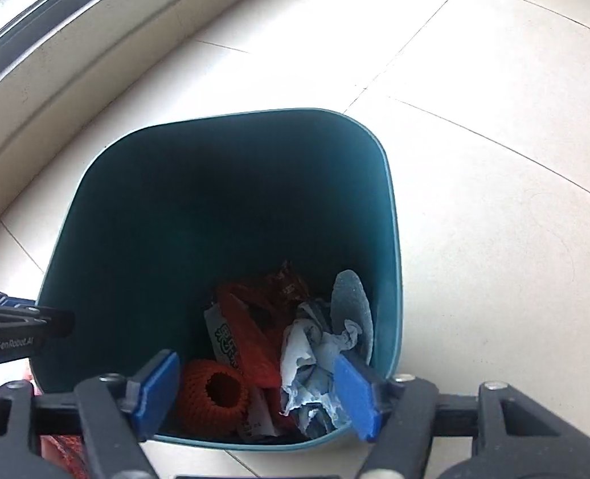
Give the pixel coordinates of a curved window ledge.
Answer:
(153, 4)

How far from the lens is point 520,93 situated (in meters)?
0.711

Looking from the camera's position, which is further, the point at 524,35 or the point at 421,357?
the point at 524,35

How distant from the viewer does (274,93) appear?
757 mm

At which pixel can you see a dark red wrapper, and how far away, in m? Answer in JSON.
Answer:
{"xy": [284, 283], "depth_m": 0.427}

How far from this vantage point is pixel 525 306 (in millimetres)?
520

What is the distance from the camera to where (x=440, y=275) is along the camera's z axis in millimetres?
561

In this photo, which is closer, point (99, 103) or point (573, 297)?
point (573, 297)

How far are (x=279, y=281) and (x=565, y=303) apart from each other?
0.411 meters

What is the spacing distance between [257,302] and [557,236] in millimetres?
464

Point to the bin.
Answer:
(210, 191)

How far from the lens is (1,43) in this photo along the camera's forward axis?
23.47 inches

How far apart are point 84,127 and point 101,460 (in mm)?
866

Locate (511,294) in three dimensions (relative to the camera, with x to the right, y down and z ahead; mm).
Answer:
(300, 71, 532)

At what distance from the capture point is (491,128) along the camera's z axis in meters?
0.676

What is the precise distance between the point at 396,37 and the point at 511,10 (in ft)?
1.195

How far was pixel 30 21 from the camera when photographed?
624mm

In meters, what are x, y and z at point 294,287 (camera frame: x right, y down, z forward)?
(-0.001, 0.048, 0.425)

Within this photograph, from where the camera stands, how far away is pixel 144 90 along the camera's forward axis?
815 millimetres
